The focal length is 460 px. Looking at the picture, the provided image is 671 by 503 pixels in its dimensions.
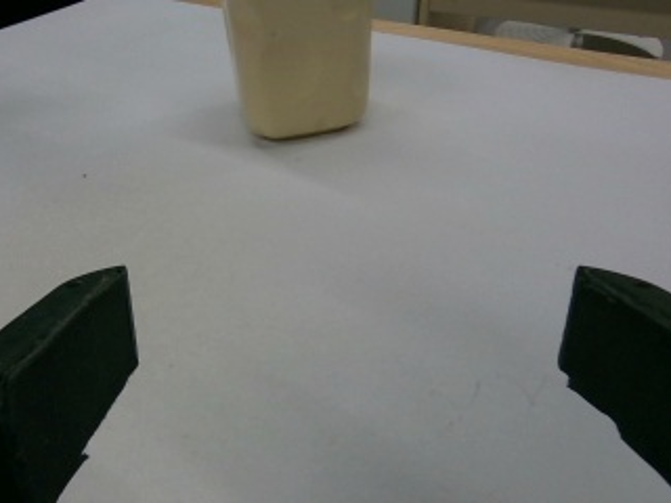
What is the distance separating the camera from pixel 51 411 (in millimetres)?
64

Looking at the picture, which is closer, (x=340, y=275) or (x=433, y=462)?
(x=433, y=462)

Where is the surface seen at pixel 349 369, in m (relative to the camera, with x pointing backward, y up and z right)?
(-0.174, -0.045, 0.005)

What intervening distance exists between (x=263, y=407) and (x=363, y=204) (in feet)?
0.411

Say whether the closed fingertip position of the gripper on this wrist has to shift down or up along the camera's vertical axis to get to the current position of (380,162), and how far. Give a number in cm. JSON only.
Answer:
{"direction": "up", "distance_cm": 6.0}

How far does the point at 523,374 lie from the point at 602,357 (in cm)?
9.4

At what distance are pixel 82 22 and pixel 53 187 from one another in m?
0.355

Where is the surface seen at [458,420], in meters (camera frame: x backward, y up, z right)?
(-0.160, -0.058, 0.042)

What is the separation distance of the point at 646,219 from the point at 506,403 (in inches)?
5.41

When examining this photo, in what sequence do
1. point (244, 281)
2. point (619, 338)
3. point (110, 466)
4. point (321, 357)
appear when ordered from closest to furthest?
1. point (619, 338)
2. point (110, 466)
3. point (321, 357)
4. point (244, 281)

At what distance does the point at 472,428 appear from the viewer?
15.8 cm

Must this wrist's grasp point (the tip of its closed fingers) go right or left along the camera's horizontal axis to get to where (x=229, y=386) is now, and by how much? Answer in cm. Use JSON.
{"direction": "left", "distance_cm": 4.1}

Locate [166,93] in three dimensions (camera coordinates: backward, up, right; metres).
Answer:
(-0.359, 0.128, -0.137)

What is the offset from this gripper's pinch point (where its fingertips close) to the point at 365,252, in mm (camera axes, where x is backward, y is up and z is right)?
(-108, 6, 13)

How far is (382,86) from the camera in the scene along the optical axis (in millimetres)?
355

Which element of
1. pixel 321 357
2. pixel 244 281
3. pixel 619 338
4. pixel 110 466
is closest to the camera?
pixel 619 338

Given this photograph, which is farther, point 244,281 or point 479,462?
point 244,281

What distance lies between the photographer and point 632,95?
1.093 ft

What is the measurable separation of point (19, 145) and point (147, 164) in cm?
10.7

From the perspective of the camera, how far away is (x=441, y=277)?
8.21 inches

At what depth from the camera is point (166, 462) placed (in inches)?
5.85

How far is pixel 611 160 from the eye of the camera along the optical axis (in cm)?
27.4

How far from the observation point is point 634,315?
7.9 centimetres

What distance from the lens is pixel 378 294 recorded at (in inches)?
7.93

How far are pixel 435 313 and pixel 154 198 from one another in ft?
0.554

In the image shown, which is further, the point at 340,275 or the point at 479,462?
the point at 340,275

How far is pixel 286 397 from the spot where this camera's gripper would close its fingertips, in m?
0.074
